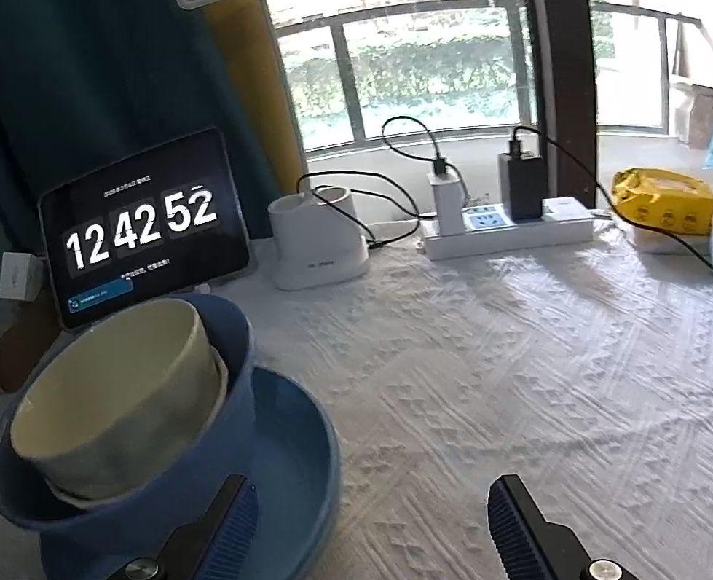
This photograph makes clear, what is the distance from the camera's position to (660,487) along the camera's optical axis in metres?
0.19

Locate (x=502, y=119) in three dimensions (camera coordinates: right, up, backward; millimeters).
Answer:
(656, 805, -1895)

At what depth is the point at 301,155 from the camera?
522 mm

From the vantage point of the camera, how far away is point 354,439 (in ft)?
0.90

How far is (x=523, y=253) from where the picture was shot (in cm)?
43.1

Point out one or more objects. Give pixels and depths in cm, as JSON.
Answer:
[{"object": "wide light blue dish", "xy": [299, 463], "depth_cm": 24.3}, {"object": "power strip", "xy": [510, 229], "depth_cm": 43.7}, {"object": "cream bowl", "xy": [117, 397], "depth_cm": 22.9}, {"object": "white tablecloth", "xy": [598, 433], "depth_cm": 23.4}]

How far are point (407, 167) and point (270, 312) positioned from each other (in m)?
1.61

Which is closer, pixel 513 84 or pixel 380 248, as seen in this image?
pixel 380 248

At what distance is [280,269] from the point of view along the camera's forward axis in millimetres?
476

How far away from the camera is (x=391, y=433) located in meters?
0.27

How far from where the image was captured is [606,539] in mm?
175

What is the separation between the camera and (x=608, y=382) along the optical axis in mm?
267

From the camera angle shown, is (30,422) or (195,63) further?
(195,63)

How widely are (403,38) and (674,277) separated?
177.3 centimetres

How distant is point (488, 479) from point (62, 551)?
0.844 feet

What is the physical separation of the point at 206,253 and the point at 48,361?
232 mm

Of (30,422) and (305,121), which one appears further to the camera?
(305,121)

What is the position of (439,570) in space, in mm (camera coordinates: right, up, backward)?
(41, -136, -185)
